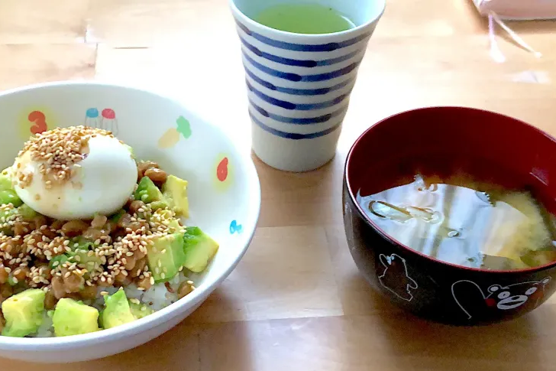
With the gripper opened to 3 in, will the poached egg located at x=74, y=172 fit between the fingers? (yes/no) yes
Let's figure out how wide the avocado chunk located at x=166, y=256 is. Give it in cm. 1.7 cm
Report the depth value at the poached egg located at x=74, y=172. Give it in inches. 14.8 in
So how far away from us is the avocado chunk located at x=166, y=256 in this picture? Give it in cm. 38.3 cm
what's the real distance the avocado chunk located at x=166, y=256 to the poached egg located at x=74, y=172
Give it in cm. 5.3 cm
